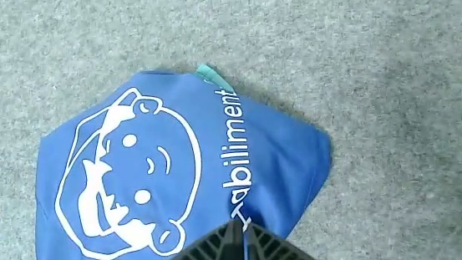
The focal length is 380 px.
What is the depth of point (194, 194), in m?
0.261
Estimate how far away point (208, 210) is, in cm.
25.8
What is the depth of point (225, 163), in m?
0.258
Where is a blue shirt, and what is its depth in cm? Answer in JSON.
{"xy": [166, 175], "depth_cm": 26.9}
